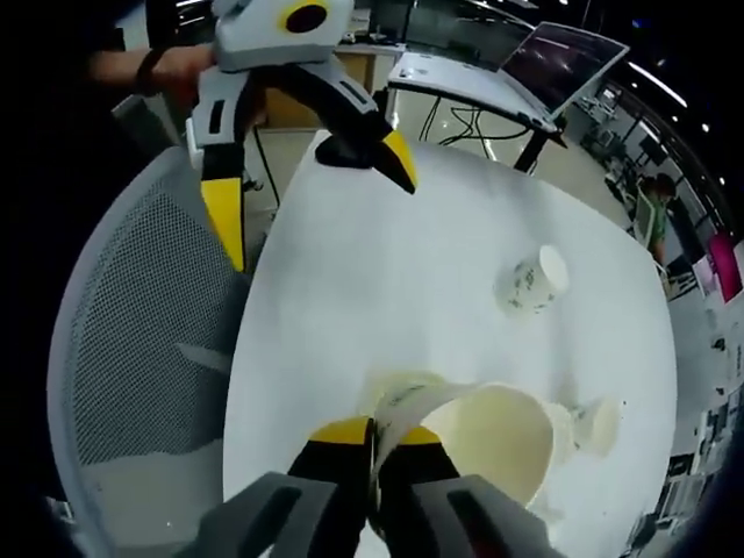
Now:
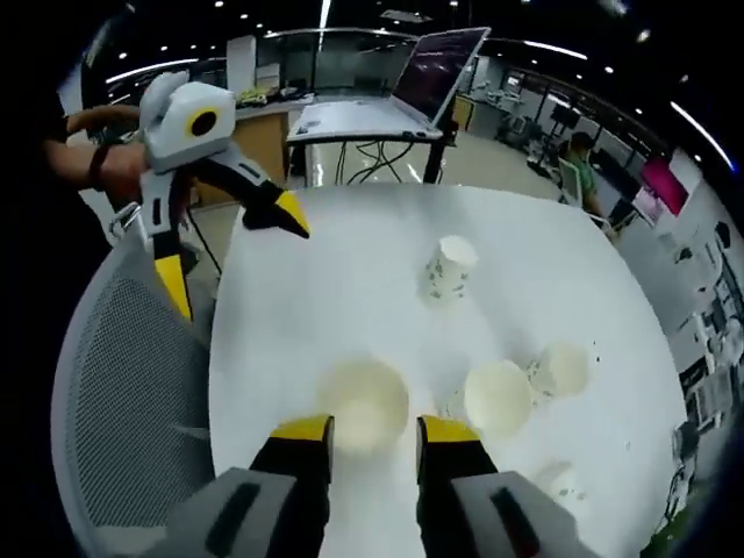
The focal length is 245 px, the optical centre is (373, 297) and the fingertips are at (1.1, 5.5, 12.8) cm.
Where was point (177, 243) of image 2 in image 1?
[239, 163]
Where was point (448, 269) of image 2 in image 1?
[538, 283]
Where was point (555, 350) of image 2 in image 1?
[604, 403]
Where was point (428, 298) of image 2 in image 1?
[504, 304]
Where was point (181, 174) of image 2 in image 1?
[257, 80]
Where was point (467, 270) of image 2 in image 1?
[556, 292]
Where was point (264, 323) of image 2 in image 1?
[319, 274]
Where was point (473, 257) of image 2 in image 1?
[565, 281]
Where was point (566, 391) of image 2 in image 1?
[594, 448]
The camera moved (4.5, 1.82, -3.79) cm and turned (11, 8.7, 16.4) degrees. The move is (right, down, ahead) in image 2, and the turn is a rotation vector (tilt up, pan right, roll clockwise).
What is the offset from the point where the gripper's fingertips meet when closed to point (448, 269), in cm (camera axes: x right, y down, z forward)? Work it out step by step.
Match in image 1: (538, 283)
Lens distortion: too large to triangulate
Estimated depth ≈ 27.5 cm
Right of the camera ≈ 8.7 cm
Down from the camera ≈ -3.3 cm
Offset = (right, down, depth) − fingertips = (8.7, -3.3, 27.5) − (1.1, 5.5, 12.8) = (7.6, -8.8, 14.7) cm
If I closed now, would that point be between the fingertips? no
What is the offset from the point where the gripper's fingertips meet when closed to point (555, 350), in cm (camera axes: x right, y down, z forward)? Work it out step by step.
Match in image 1: (604, 403)
Lens distortion: too large to triangulate
Estimated depth ≈ 21.0 cm
Right of the camera ≈ 19.9 cm
Down from the camera ≈ 5.8 cm
Offset = (right, down, depth) − fingertips = (19.9, 5.8, 21.0) − (1.1, 5.5, 12.8) = (18.8, 0.3, 8.2) cm
If I closed now, would that point be between the fingertips? no
